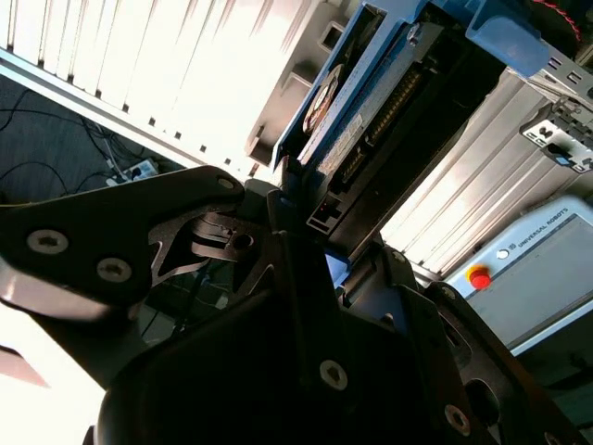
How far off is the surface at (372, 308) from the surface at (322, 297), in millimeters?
34mm
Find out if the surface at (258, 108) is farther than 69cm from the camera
no
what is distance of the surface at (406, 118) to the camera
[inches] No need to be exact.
4in
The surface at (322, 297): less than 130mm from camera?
yes
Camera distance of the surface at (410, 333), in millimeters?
90mm
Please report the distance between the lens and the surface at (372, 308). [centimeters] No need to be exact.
11cm
